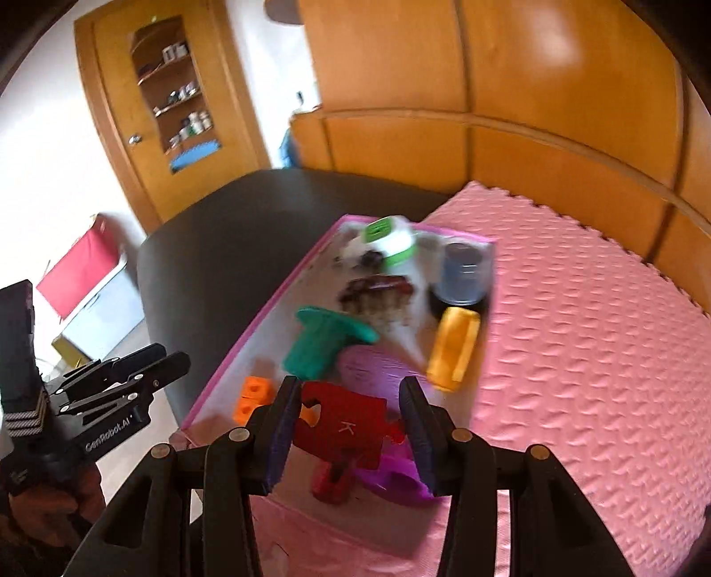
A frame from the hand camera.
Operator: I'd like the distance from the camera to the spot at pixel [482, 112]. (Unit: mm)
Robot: Around 326 mm.
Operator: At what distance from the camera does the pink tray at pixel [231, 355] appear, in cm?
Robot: Estimated at 21.1 cm.
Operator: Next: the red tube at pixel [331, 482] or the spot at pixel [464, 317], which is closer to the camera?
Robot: It's the red tube at pixel [331, 482].
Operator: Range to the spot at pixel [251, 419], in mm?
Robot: Roughly 89 mm.
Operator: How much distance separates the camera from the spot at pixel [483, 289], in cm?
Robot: Somewhere near 21.3 cm.
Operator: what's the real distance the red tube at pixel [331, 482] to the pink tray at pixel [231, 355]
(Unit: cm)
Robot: About 12.9 cm.
